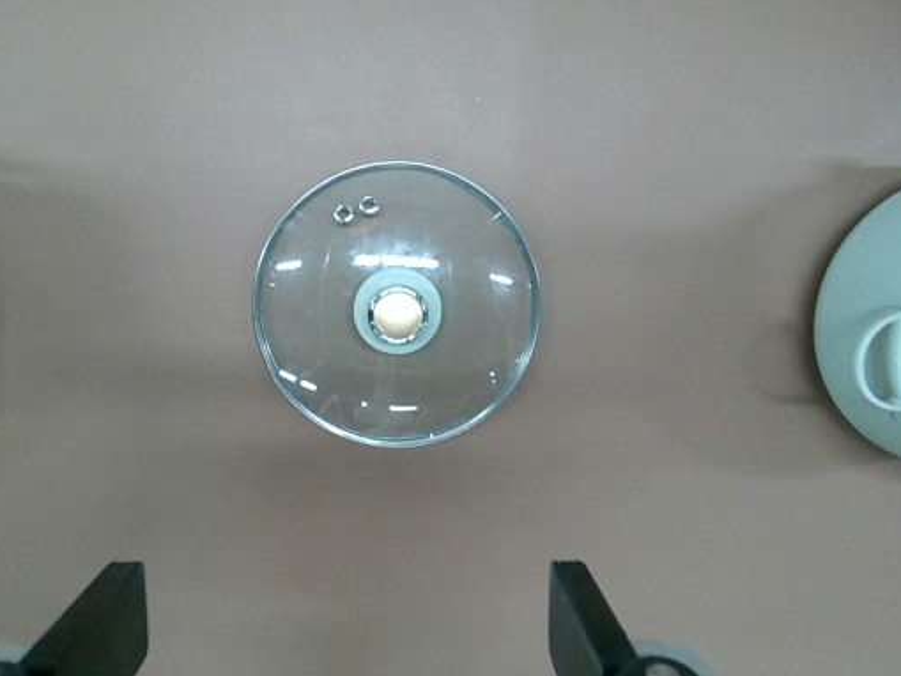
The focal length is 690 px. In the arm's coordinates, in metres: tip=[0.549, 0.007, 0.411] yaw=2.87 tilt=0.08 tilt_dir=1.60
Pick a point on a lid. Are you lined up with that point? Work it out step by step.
Lid: at (397, 291)
Where the gripper would land: (369, 312)
Gap right in the picture ≈ 0.023 m
Gap up in the picture ≈ 0.018 m
Picture right, in the arm's axes = (cos(yaw), sin(yaw)) = (cos(2.87), sin(2.87)) = (-0.963, 0.268)
Picture up, in the arm's axes = (-sin(yaw), cos(yaw)) = (-0.268, -0.963)
Move = gap right × picture right + gap up × picture up = 0.023 × (-0.963, 0.268) + 0.018 × (-0.268, -0.963) = (-0.027, -0.011) m
Goal = tip + move = (0.549, 0.007) + (-0.027, -0.011) = (0.522, -0.004) m
Distance to move = √((-0.027)² + (-0.011)²) = 0.029 m
Lined up (within 0.02 m)? 0.029 ≥ 0.02, so no
